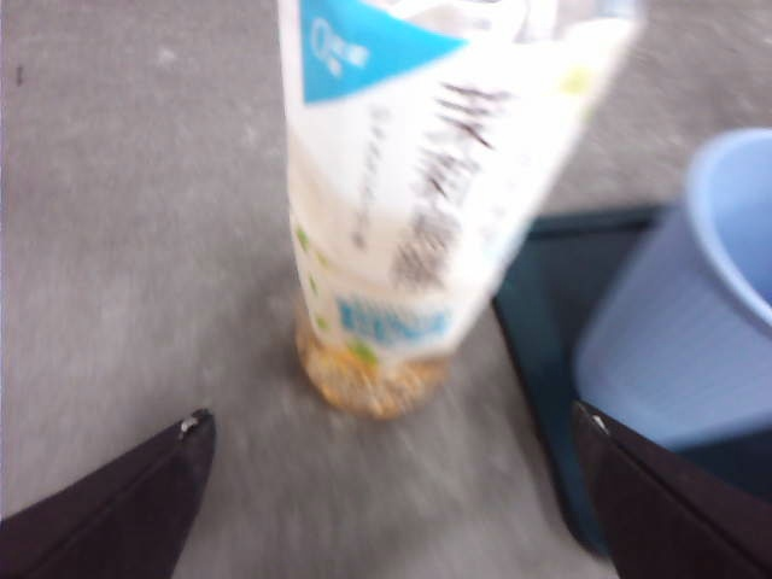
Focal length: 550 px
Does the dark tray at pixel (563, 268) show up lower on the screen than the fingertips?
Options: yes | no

no

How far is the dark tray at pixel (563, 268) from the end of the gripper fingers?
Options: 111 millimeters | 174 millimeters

174 millimeters

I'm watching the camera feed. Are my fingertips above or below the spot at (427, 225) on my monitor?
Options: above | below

below

